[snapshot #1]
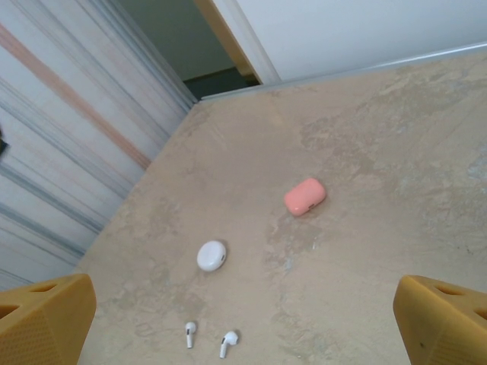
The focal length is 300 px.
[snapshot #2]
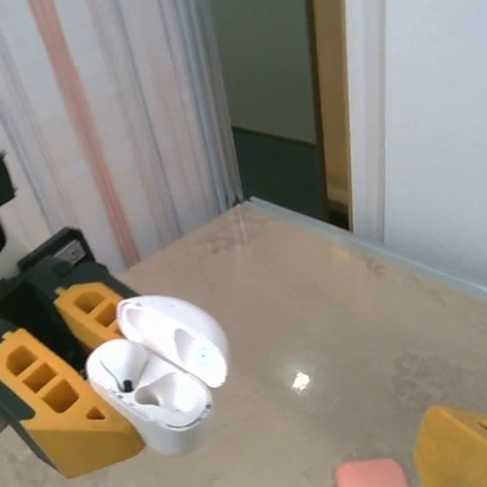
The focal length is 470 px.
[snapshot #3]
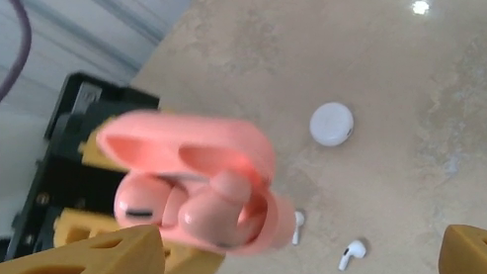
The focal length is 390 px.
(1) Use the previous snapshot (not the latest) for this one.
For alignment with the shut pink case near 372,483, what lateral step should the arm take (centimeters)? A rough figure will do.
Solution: right: 17
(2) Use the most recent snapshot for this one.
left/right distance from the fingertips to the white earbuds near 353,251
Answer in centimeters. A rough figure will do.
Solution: right: 5
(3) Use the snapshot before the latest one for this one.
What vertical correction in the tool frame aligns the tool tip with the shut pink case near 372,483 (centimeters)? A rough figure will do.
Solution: down: 29
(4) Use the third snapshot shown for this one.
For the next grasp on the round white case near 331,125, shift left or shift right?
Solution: right
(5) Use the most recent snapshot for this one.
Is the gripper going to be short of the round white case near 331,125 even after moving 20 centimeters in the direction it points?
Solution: Yes.
